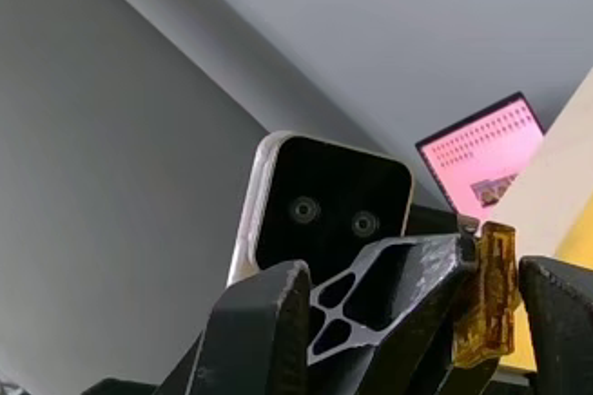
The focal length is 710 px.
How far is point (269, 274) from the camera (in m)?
0.090
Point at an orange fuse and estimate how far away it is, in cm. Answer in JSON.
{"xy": [495, 292], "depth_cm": 9.6}
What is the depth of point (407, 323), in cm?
10.0
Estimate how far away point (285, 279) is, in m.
0.088
